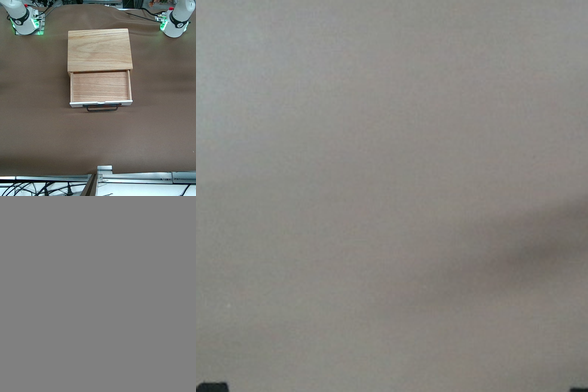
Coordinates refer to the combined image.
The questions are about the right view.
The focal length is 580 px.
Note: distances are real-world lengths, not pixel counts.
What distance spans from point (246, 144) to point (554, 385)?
16.44 inches

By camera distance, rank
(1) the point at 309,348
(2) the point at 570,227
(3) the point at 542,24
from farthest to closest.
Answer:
(1) the point at 309,348 → (2) the point at 570,227 → (3) the point at 542,24

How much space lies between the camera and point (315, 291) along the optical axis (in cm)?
61.9

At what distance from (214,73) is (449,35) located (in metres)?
0.23

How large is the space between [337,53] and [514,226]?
24.9cm

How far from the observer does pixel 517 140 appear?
573 mm

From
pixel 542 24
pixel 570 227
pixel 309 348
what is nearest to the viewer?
pixel 542 24

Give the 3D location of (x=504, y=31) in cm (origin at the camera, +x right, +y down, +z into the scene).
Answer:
(11.0, -16.1, 55.5)

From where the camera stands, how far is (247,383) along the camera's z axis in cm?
64.5

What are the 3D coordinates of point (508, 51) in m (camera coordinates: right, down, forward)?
(0.115, -0.143, 0.558)

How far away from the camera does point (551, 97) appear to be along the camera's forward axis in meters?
0.56

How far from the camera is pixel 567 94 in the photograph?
561 millimetres

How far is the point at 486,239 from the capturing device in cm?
59.5

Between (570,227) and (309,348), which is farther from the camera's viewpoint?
(309,348)

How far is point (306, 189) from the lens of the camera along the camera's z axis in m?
0.60

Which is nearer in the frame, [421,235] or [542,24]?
[542,24]

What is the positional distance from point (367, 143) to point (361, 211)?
7.1 cm

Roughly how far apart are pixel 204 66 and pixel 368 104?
16.7 centimetres

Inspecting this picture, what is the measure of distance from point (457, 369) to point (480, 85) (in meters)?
0.30

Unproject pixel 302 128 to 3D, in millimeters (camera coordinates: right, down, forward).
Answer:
(-89, -68, 587)

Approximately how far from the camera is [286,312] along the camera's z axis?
0.63 m

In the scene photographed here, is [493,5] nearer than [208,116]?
Yes

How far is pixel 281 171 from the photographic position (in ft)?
1.96
